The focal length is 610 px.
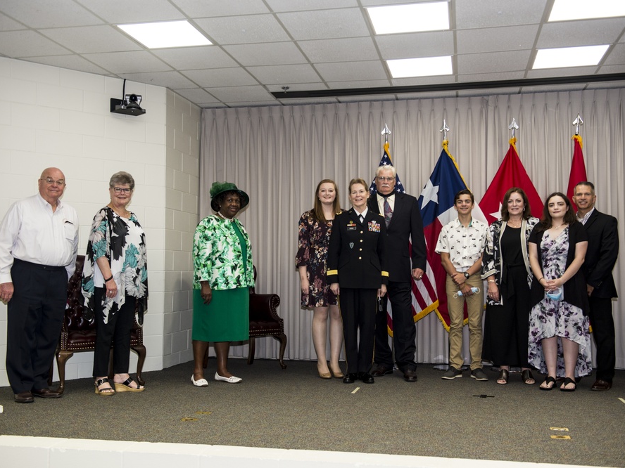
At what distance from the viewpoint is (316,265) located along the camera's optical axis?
5.01 m

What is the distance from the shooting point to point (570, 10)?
13.8 feet

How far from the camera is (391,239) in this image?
4.93 m

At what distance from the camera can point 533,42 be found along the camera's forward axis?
480cm

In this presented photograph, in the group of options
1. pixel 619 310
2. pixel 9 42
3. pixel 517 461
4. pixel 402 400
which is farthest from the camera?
pixel 619 310

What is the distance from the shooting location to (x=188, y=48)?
497 cm

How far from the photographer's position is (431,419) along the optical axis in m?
3.50

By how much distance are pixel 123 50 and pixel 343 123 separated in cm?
243

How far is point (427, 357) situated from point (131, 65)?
3922mm

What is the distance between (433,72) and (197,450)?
163 inches

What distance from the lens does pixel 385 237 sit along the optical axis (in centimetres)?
480

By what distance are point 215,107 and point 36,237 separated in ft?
10.1

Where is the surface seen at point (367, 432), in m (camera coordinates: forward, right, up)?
(3.16, 0.28, -1.03)

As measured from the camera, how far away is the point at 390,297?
4961mm

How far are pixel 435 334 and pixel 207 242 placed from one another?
2668mm

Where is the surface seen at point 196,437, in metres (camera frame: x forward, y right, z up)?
(3.09, -0.58, -1.02)

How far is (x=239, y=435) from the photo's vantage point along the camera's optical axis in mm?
3132

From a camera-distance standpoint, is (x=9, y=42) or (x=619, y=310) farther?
(x=619, y=310)

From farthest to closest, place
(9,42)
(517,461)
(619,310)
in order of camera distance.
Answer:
1. (619,310)
2. (9,42)
3. (517,461)

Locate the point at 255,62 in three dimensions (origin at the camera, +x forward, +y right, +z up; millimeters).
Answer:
(5347, -493, 1493)

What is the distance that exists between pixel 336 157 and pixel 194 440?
401 centimetres

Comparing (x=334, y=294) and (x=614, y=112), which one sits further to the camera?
(x=614, y=112)

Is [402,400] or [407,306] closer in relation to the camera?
[402,400]
